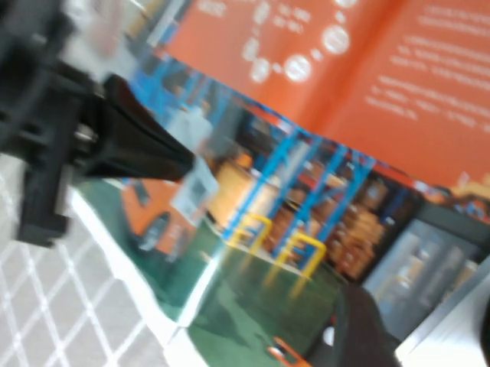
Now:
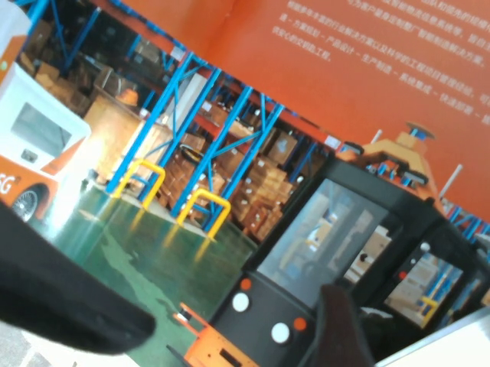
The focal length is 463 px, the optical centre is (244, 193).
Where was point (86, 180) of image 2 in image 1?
[205, 226]
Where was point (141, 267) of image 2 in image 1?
[244, 304]
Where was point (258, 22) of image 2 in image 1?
[354, 97]
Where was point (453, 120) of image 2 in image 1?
out of view
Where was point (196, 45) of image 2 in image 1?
[301, 116]
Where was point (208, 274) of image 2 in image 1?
[303, 310]
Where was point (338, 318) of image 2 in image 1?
on the gripper
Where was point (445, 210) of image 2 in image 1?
out of view
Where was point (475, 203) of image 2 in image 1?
out of view
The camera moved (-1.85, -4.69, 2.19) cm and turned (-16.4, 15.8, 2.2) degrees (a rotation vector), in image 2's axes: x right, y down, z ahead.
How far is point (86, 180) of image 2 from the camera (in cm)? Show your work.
Same point in image 1: (205, 226)
Lens distortion: small
Without the rotation = (205, 226) rotated by (16.4, -15.8, -2.2) degrees = (65, 93)
Shift in y = 93 - 180 = -87 px
Pixels from centre = 93 - 193 = -100 px
Depth = (focal length · move down - pixels from centre · move ahead) / shift = (463 · (-4.69) - (-100) · 2.19) / (-87) = (-2171.47 - (-219)) / (-87) = -1952.47 / (-87) = 22.4 cm
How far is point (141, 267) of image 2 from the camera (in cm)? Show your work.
Same point in image 1: (244, 304)
Lens distortion: small
Without the rotation = (244, 304) rotated by (16.4, -15.8, -2.2) degrees = (116, 173)
Shift in y = 173 - 267 = -94 px
Pixels from centre = 173 - 193 = -20 px
Depth = (focal length · move down - pixels from centre · move ahead) / shift = (463 · (-4.69) - (-20) · 2.19) / (-94) = (-2171.47 - (-43.8)) / (-94) = -2127.67 / (-94) = 22.6 cm
